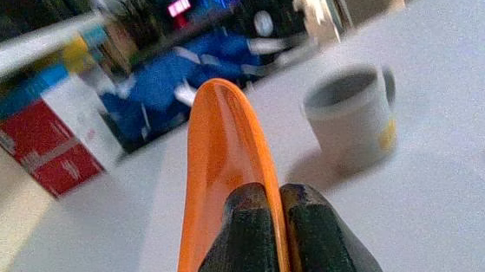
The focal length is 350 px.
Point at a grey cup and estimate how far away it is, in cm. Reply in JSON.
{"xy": [350, 113], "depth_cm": 30.6}
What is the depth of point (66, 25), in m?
0.855
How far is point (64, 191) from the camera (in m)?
0.823
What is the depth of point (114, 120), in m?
0.890
